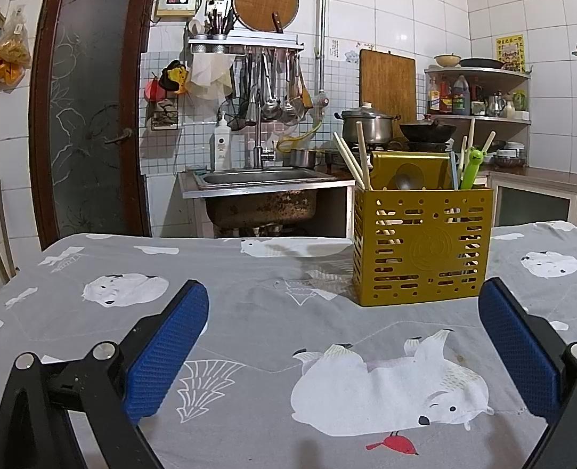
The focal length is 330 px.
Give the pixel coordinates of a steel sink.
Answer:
[262,177]

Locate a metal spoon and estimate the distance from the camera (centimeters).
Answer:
(404, 179), 38.7 centimeters

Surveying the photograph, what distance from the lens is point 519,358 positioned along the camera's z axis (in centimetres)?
7.0

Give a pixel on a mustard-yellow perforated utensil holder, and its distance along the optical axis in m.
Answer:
(422, 249), 0.333 m

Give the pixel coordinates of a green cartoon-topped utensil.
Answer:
[472, 166]

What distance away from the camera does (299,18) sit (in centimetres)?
152.0

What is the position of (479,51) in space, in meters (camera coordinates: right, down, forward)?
(1.429, -1.382, 1.916)

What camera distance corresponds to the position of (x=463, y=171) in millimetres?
365

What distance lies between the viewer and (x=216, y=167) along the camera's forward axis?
1.555 metres

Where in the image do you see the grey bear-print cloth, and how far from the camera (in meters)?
[262,385], 0.241 meters

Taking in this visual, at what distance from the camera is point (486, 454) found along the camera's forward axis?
14.4 centimetres

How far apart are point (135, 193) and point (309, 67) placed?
113.2 cm

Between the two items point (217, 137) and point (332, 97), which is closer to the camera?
point (217, 137)

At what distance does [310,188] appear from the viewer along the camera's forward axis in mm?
1170

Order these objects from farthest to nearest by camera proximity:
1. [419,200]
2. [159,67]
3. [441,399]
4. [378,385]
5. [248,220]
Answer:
[159,67], [248,220], [419,200], [378,385], [441,399]

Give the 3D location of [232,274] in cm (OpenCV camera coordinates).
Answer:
(-7.6, 5.4, 43.8)

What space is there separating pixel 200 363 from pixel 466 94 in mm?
2213

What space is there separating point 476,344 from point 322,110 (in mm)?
1598

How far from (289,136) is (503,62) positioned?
167.6 centimetres

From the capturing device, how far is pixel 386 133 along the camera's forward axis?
144.1 centimetres

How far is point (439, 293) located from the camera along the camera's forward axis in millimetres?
345

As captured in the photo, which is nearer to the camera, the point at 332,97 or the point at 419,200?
the point at 419,200
